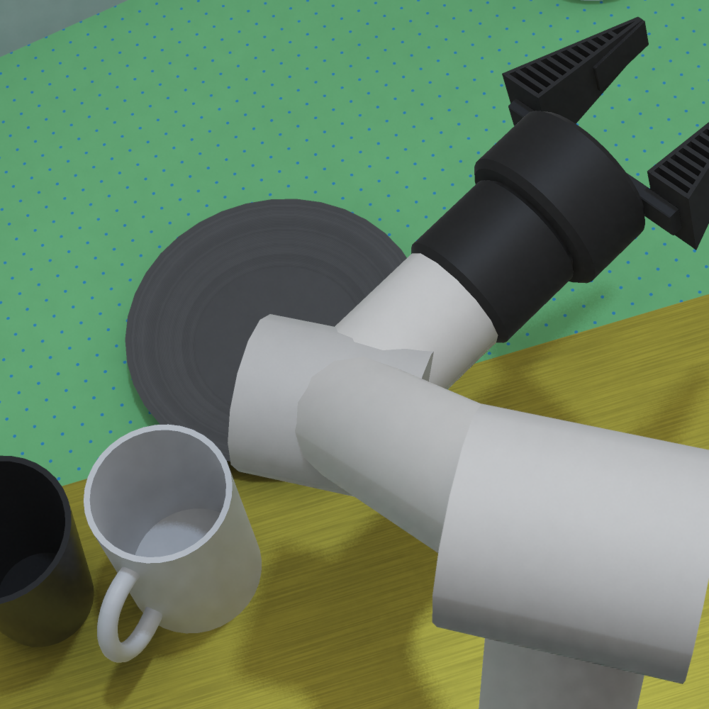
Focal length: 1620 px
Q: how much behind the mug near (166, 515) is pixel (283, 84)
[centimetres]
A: 14.0 centimeters
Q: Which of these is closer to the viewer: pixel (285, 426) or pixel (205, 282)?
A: Pixel (285, 426)
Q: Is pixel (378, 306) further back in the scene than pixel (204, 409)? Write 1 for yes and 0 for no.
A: 0
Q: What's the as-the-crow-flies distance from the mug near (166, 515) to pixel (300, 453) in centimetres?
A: 25.0 centimeters
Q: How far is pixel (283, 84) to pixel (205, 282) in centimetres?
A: 15.5 centimeters
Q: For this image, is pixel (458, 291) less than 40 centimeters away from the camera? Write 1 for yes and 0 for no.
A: 0
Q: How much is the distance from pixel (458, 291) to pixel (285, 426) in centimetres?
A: 9.1 centimeters
